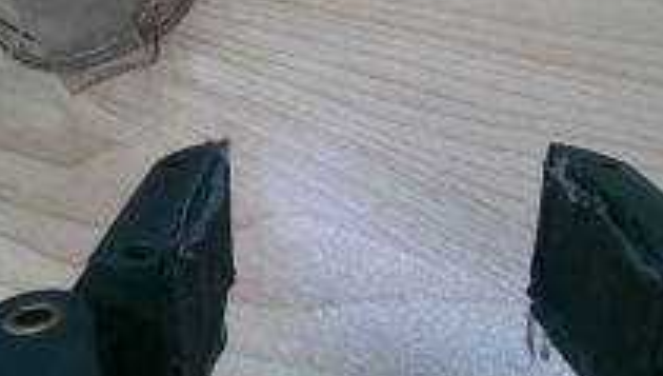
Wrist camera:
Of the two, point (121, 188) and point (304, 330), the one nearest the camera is point (304, 330).
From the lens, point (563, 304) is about 9.6 centimeters away.
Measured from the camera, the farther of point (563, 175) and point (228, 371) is point (228, 371).
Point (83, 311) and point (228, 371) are 7.8 centimeters apart.
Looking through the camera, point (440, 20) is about 19.1 centimeters away.
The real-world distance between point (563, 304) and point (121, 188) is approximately 11.7 centimeters.
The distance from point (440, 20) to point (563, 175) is 10.6 centimeters.
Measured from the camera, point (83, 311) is 6.9 centimeters away.
